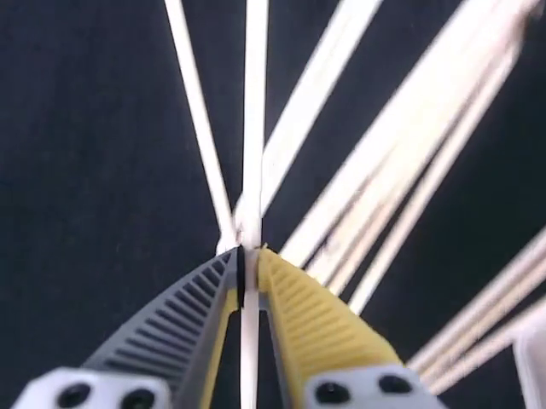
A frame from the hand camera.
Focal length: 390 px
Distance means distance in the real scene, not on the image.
distance from the point at 333,343 to the point at 531,43 is roughly 15 cm
The camera sees the point at 159,394 at a depth of 7 cm.
The straight-line distance between the point at 130,204 and the point at 542,365 is 22 cm.
Looking through the camera, the point at 130,204 is about 18 cm away.
The distance from the camera to the point at 542,365 comes out to 20 cm.
